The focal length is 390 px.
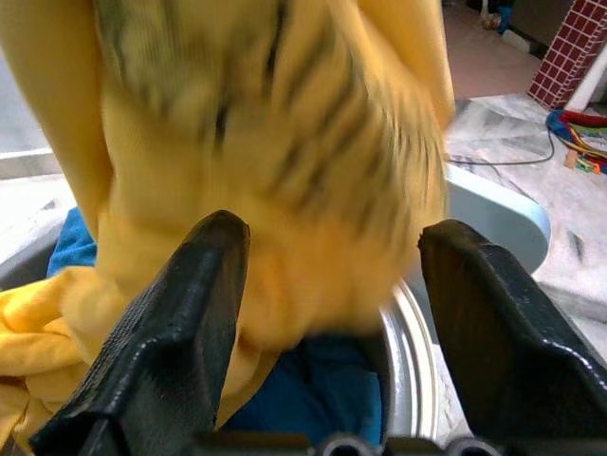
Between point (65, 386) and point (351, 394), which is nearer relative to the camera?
point (65, 386)

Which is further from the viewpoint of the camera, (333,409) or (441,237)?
(333,409)

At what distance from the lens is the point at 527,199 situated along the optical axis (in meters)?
0.309

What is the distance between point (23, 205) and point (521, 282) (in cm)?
131.9

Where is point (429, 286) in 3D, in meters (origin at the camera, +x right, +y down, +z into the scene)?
(0.033, 0.016, 0.100)

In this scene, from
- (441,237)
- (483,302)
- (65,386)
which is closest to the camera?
(483,302)

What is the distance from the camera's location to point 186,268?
0.228ft

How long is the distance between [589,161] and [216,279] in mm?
1624

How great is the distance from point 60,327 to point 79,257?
7.6 cm

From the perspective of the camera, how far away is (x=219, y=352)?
0.073 metres

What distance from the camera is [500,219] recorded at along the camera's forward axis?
0.305 meters

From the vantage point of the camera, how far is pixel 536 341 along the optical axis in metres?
0.058

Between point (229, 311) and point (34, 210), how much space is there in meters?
1.245

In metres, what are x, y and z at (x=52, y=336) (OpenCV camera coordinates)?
(-0.150, 0.067, 0.229)

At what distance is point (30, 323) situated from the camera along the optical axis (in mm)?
232

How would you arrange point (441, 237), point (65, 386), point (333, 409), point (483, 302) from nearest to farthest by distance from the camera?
point (483, 302)
point (441, 237)
point (65, 386)
point (333, 409)

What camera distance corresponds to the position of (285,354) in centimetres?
30.7

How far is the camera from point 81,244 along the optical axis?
11.84 inches

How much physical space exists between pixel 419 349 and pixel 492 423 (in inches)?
8.76

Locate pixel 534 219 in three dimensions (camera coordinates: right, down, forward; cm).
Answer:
(17.6, -0.4, 29.4)

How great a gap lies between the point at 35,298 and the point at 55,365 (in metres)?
0.041

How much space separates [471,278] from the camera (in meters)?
0.072

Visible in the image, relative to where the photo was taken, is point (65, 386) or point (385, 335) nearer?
point (65, 386)
